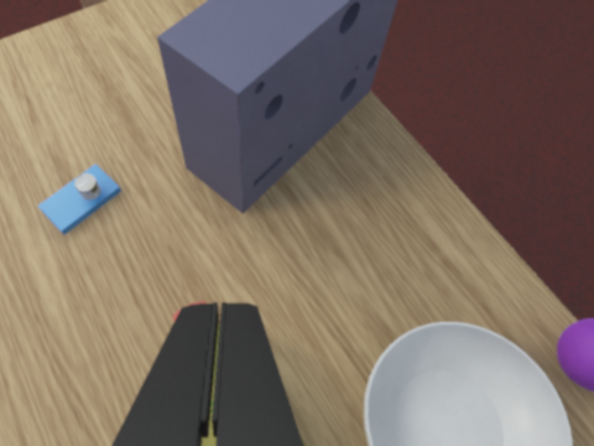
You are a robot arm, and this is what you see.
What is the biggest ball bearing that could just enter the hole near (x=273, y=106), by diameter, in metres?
0.022

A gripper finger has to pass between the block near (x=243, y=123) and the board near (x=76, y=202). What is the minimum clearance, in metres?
0.067

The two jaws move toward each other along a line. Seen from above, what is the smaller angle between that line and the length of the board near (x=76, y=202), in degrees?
44

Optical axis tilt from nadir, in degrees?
28

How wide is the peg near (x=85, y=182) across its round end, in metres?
0.019

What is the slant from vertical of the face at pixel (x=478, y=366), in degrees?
55

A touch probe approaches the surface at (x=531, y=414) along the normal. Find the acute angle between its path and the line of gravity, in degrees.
45

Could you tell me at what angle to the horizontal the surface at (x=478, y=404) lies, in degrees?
0

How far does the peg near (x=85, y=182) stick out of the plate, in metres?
0.017

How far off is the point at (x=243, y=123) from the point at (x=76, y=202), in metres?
0.204

